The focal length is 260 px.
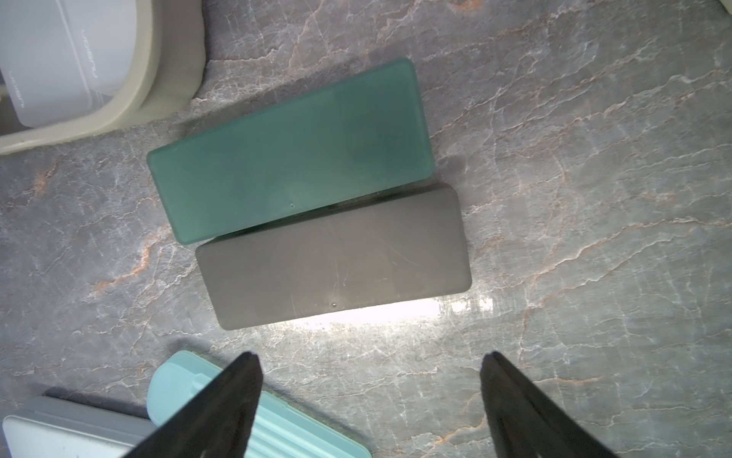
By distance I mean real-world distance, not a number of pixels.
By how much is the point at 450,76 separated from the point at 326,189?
0.107 metres

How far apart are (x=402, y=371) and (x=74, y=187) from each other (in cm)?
32.0

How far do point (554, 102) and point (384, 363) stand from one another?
21.7 cm

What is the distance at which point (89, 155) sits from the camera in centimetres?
21.5

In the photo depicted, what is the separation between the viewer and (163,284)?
0.231m

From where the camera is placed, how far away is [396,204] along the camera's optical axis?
0.533ft

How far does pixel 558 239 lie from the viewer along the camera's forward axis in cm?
18.0

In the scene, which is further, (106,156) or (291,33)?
(106,156)

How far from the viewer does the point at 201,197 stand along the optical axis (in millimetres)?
178

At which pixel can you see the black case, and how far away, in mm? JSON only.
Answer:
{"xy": [333, 254], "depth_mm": 175}

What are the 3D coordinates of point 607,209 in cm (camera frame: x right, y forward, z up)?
(16.2, 17.2, 0.9)

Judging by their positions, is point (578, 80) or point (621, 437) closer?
point (578, 80)

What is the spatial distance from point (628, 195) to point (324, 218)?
20.1 cm

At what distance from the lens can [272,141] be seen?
16.5 centimetres

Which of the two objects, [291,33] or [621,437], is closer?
[291,33]

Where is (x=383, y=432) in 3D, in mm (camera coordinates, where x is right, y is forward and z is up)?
(15, 232, -175)

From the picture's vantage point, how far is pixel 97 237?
0.230m

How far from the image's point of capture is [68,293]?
0.248 metres
